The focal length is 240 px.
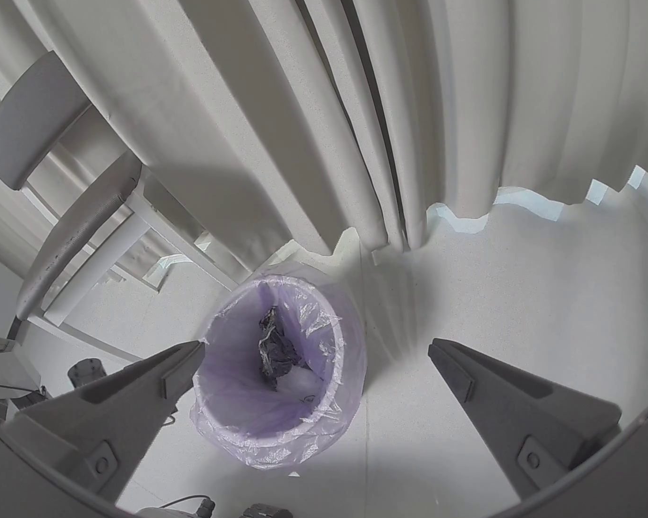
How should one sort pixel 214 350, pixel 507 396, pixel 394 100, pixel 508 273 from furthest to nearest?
pixel 508 273
pixel 214 350
pixel 394 100
pixel 507 396

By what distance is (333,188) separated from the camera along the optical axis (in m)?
0.531

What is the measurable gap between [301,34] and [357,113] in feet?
0.411

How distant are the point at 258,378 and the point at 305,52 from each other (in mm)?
488

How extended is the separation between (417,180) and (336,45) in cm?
25.0

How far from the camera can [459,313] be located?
0.461 metres

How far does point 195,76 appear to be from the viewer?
0.299 metres

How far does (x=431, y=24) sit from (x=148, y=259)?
1124mm

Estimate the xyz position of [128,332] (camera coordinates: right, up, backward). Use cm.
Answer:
(-73.6, -30.5, -76.4)

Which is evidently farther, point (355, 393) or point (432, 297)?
point (432, 297)

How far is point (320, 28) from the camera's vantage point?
20.4cm

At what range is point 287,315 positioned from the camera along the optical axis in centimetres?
38.8

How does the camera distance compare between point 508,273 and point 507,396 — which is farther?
point 508,273

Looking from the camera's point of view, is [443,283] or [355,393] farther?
[443,283]

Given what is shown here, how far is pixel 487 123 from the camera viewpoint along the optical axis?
33.4 cm

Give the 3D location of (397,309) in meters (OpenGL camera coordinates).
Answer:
(0.156, -0.109, -0.514)

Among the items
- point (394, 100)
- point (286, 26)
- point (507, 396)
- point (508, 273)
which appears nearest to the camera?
point (507, 396)

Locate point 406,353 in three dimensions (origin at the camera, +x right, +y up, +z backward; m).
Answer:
(0.161, -0.188, -0.463)

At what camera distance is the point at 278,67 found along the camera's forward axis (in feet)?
1.038

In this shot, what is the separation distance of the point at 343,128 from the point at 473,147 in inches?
9.93

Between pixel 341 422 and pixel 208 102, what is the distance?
1.688ft

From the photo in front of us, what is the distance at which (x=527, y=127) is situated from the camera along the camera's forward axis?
1.166 ft

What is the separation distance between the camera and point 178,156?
397 millimetres
